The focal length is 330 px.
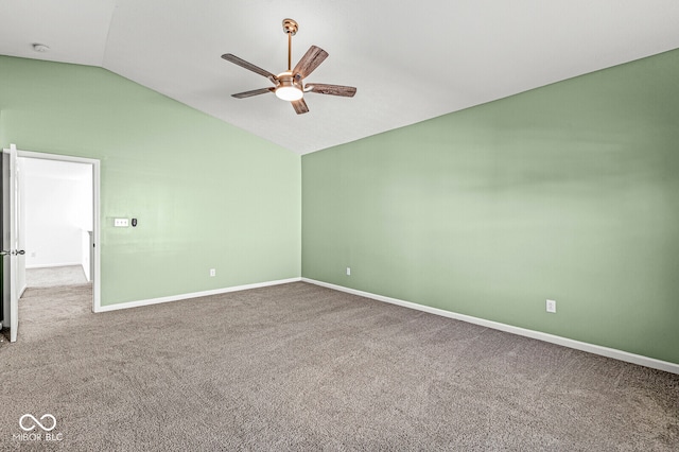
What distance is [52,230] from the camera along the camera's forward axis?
8414 millimetres

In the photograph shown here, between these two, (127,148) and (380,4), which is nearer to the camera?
(380,4)

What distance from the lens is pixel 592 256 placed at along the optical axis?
10.0 feet

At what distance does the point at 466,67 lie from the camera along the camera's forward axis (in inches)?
126

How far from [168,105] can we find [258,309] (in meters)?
3.28

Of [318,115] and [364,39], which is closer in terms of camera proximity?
[364,39]

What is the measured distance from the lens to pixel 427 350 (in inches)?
122

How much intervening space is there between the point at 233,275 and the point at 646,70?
5.65 metres

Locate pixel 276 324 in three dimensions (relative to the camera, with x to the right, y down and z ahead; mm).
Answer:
(-735, 1143, 3855)

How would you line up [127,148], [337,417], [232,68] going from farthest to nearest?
[127,148] > [232,68] > [337,417]

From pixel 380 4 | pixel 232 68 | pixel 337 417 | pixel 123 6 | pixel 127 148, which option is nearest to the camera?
pixel 337 417

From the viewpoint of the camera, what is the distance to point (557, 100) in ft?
10.6

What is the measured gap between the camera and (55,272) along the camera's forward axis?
7559 millimetres

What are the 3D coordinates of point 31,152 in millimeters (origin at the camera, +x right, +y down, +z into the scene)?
(-3576, -855, 3840)

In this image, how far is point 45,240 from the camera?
8.32m

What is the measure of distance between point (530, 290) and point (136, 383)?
368cm

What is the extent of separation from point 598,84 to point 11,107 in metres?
6.12

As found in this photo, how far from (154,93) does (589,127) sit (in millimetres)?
5373

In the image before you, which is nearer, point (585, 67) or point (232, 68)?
point (585, 67)

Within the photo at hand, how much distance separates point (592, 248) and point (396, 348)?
6.67 feet

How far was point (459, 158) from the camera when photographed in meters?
4.04

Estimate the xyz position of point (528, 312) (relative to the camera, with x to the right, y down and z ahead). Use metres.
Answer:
(1.99, 0.91, 3.47)

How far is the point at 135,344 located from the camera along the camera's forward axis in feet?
10.6
